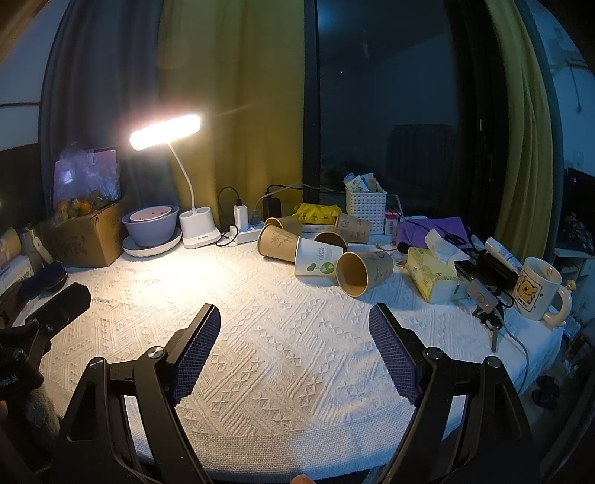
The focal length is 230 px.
Determine whether the spot at (x=342, y=362) is located at a distance greater than 410 mm from the camera.
[A] Yes
[B] No
[B] No
Distance from camera to the spot at (x=318, y=414): does it exceed 430 mm?
[A] Yes
[B] No
[B] No
Find the depth of the spot at (x=446, y=288).
[A] 305 mm
[B] 178 mm
[A] 305 mm
